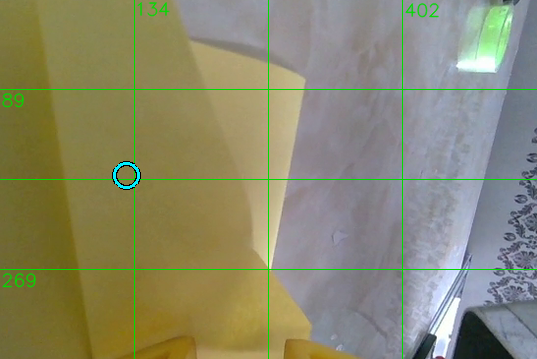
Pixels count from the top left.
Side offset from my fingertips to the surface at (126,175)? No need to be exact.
To be in line with the surface at (126,175), the fingertips should slide 2 centimeters left.
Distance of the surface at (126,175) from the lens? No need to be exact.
The camera's distance to the surface at (126,175) comes out to 7 centimeters.
